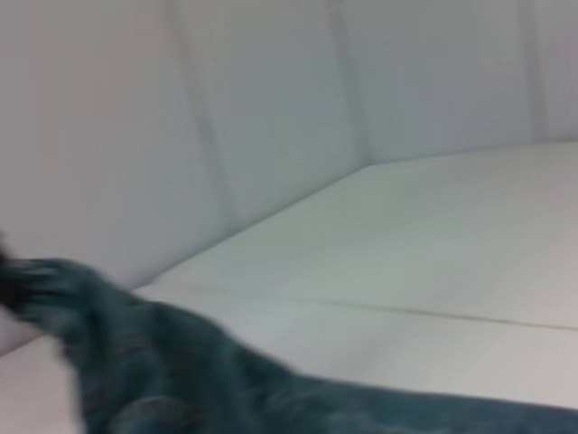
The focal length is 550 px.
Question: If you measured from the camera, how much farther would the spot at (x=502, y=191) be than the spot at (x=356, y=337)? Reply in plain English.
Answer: It's 28.4 cm farther away.

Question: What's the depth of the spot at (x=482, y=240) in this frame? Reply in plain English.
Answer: Roughly 61.6 cm from the viewpoint.

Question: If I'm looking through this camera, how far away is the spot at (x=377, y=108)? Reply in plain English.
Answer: The spot at (x=377, y=108) sits about 112.8 cm away.

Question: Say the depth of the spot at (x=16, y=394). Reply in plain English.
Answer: Its depth is about 59.3 cm.

